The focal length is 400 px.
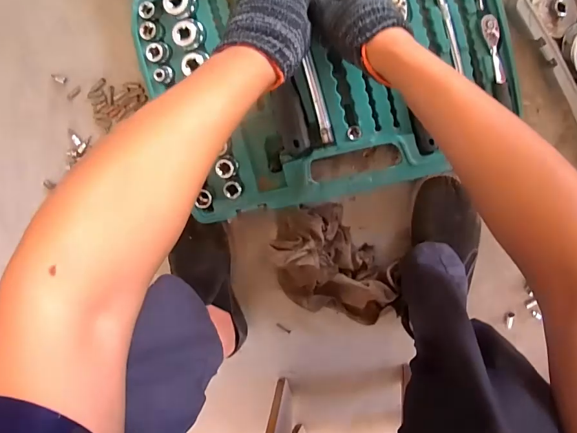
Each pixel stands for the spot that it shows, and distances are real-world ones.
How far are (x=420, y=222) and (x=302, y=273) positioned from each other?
0.617ft

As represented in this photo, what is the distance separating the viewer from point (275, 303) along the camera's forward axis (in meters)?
0.66

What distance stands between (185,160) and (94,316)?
0.390 feet

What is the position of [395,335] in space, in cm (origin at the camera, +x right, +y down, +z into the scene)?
(18.4, 20.5, 64.4)

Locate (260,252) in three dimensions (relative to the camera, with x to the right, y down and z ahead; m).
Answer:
(-0.044, 0.055, 0.616)

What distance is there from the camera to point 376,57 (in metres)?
0.32

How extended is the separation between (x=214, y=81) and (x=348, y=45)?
0.13m

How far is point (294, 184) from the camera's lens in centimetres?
50.0

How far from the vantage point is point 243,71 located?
11.89 inches

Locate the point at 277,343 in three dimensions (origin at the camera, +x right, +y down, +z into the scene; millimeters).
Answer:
(-18, 227, 687)

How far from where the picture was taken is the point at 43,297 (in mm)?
164

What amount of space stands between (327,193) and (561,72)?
13.93 inches

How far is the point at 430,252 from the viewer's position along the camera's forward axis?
1.440 feet

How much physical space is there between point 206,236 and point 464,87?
0.41 metres

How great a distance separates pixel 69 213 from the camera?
18.6 cm

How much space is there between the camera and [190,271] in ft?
1.90

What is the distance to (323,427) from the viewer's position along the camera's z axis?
30.37 inches
